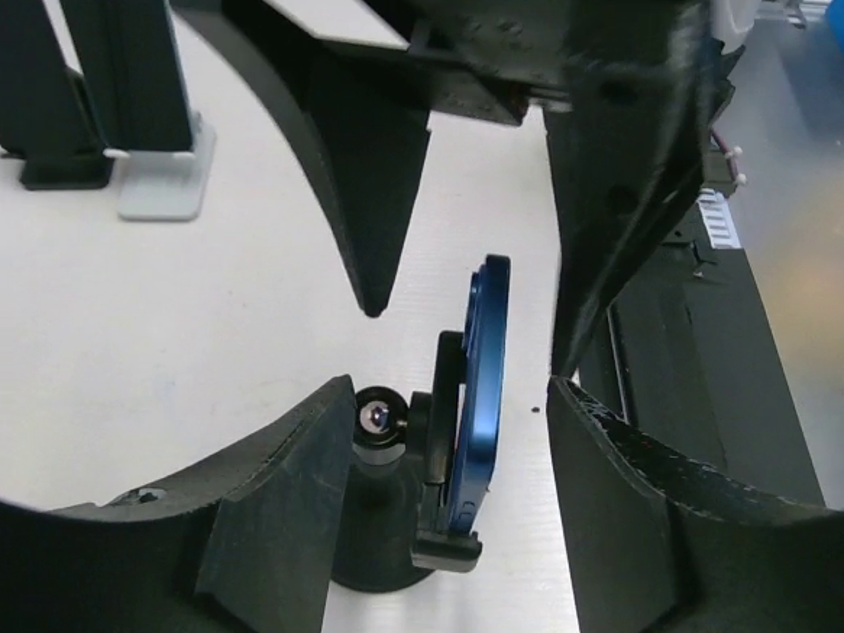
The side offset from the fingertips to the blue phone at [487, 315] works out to 1.0 centimeters to the right.
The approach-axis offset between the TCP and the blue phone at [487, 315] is 2.1 centimeters.
